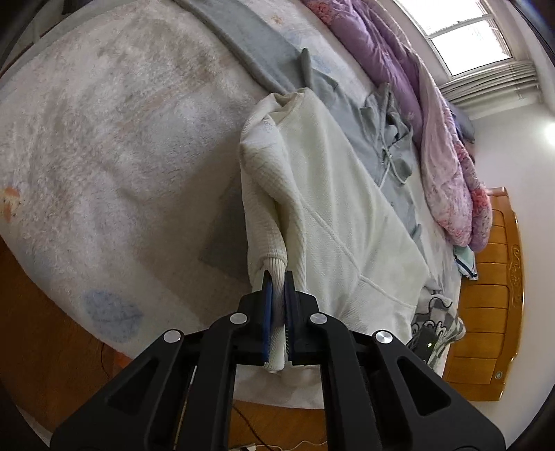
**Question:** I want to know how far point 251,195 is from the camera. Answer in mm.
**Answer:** approx. 151 mm

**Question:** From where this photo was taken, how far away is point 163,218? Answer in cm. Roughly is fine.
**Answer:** approx. 17 cm

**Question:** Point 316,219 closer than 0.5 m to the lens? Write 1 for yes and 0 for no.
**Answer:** 1

